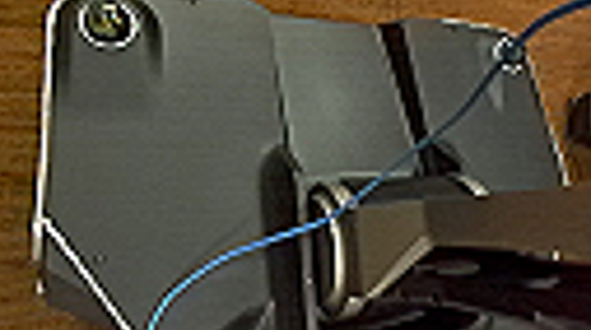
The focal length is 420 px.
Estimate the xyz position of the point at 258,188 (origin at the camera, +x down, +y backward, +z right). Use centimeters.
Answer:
(2.4, -44.5, -3.8)

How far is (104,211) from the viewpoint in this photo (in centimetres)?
40.7

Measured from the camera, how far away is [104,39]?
43.4 cm

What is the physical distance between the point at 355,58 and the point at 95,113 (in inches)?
13.00

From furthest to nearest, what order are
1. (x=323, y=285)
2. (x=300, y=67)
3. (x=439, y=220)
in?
(x=300, y=67) → (x=323, y=285) → (x=439, y=220)

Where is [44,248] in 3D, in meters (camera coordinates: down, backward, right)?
(0.072, -0.392, -0.216)

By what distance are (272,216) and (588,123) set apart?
2.894ft

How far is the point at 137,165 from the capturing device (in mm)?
425

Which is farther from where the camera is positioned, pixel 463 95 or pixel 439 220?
pixel 463 95

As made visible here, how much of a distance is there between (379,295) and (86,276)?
0.25m

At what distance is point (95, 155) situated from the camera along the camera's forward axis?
41.6cm

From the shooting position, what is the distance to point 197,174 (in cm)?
43.5

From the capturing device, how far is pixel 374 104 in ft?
1.84

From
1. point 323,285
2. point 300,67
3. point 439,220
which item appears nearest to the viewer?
point 439,220

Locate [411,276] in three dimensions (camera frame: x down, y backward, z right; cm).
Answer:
(9.2, -34.6, 9.6)

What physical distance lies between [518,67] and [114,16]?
1.862ft

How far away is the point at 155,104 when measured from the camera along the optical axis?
0.44m

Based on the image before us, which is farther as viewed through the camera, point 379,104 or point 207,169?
point 379,104

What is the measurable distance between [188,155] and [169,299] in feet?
0.45

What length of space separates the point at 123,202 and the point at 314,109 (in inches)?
9.24

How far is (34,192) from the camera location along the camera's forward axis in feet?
1.47

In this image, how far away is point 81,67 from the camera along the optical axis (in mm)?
427

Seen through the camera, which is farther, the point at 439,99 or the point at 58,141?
the point at 439,99
